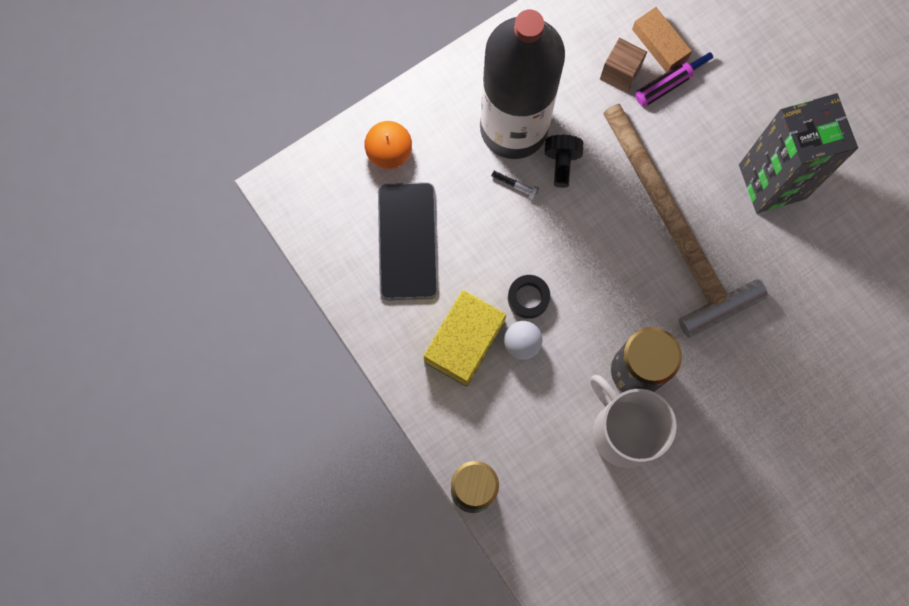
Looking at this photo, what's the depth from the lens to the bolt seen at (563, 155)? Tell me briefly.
I'd estimate 151 centimeters.
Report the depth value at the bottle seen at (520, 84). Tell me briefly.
Close to 131 centimeters.
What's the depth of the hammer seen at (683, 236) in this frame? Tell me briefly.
Estimated at 150 centimeters.
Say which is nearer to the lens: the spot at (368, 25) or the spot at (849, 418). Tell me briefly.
Going with the spot at (849, 418).
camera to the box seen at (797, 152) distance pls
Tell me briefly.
Roughly 133 centimeters.
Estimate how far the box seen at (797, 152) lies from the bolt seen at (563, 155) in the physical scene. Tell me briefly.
Roughly 30 centimeters.
